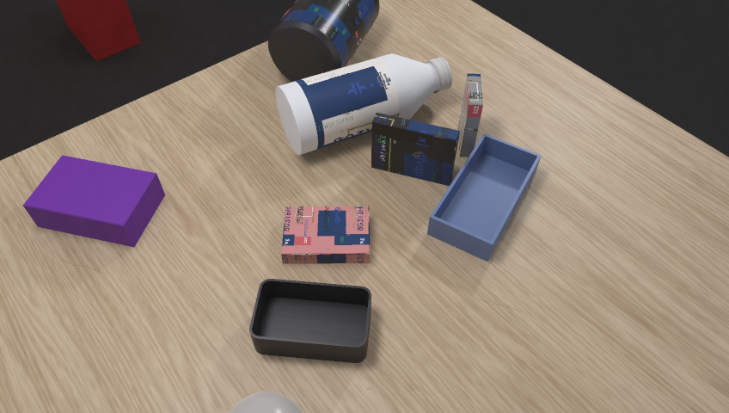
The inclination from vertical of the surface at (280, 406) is 53°.
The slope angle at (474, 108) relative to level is 88°.
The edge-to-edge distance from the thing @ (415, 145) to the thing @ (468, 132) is 0.024 meters.
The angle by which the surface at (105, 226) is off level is 89°.
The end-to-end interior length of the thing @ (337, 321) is 0.074 meters.
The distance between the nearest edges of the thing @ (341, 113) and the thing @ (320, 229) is 0.054 meters.
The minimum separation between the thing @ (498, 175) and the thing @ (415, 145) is 0.006 meters.
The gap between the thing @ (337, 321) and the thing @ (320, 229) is 0.028 meters.
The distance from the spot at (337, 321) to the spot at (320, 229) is 0.074 meters.
